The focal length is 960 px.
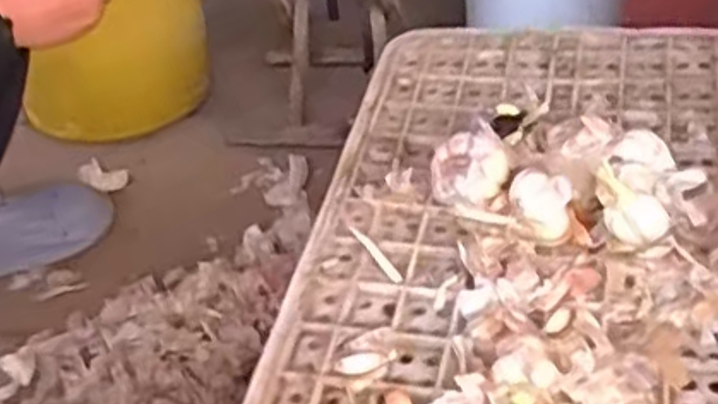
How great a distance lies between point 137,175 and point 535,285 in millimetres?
786

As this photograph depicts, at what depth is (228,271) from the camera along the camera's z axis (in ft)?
3.241

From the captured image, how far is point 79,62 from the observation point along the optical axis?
1328 mm

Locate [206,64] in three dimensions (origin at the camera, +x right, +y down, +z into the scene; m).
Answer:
(-0.227, -0.205, 1.418)

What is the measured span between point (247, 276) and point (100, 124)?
0.561 m

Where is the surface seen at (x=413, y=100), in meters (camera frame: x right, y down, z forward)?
(0.049, -0.092, 0.860)

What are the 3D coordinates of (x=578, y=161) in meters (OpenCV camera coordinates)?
(0.158, -0.029, 0.698)

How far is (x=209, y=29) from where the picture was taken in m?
1.335

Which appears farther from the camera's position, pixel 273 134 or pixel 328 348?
pixel 273 134

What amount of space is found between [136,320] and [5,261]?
226mm

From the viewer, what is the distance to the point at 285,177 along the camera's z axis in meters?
1.251

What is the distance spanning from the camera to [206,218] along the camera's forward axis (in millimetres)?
1211

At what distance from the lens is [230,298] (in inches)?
38.70

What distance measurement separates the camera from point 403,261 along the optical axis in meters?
0.715

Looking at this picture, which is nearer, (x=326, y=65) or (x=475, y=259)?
(x=475, y=259)

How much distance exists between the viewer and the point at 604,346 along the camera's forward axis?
2.058 feet

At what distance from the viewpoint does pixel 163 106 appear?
148.1 centimetres

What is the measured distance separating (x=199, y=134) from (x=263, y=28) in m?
0.173

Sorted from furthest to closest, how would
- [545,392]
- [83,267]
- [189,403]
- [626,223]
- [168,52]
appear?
[168,52] > [83,267] > [189,403] > [626,223] > [545,392]

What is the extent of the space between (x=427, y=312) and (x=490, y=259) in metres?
0.058

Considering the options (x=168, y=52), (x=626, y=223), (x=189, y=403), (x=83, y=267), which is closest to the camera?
(x=626, y=223)

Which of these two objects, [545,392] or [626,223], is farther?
[626,223]

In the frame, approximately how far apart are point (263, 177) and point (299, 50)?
22.8cm
